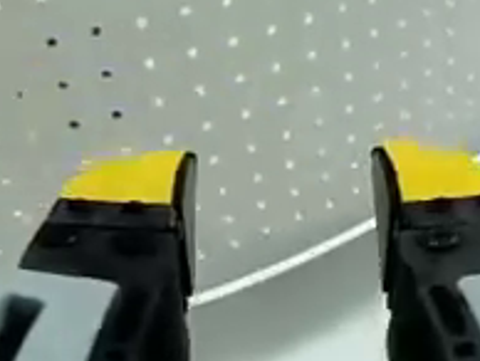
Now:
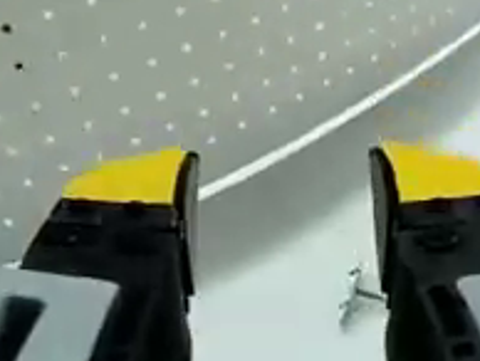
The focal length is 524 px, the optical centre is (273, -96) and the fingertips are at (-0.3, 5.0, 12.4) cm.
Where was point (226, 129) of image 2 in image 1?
[278, 195]
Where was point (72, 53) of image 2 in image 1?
[144, 119]
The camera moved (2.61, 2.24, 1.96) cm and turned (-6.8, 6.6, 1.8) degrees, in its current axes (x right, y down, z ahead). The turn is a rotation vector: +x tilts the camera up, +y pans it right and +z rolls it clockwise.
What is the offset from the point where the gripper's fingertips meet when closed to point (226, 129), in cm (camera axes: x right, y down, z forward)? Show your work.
Match in image 1: (278, 195)
Lens distortion: too large to triangulate
Depth ≈ 34.5 cm
Right of the camera ≈ -3.3 cm
Down from the camera ≈ 15.9 cm
From the fingertips = (right, down, depth) − fingertips = (-3.3, 15.9, 34.5) − (-0.3, 5.0, 12.4) = (-3.0, 10.9, 22.1) cm
Between the fingers? no
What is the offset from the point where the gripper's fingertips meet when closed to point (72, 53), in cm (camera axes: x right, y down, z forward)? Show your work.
Match in image 1: (144, 119)
Lens distortion: too large to triangulate
Depth ≈ 27.7 cm
Right of the camera ≈ -11.5 cm
Down from the camera ≈ 8.5 cm
From the fingertips = (right, down, depth) − fingertips = (-11.5, 8.5, 27.7) − (-0.3, 5.0, 12.4) = (-11.2, 3.5, 15.3) cm
Between the fingers? no
